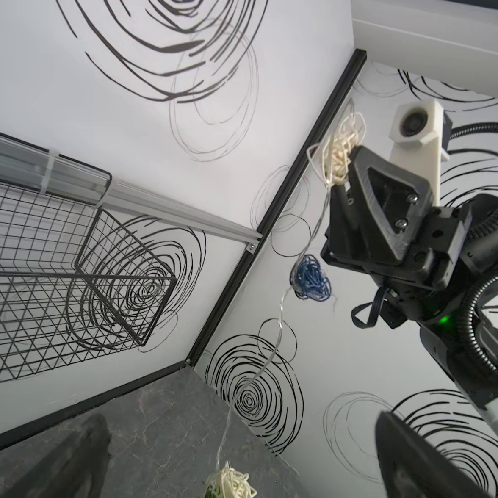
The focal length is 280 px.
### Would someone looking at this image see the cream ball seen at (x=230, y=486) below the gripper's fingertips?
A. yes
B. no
A.

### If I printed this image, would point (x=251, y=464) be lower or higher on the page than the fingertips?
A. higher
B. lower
B.

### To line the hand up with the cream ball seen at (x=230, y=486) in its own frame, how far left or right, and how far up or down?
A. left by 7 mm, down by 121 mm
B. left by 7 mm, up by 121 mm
A.

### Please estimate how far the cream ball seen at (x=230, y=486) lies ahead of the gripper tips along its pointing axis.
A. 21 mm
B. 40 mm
B.

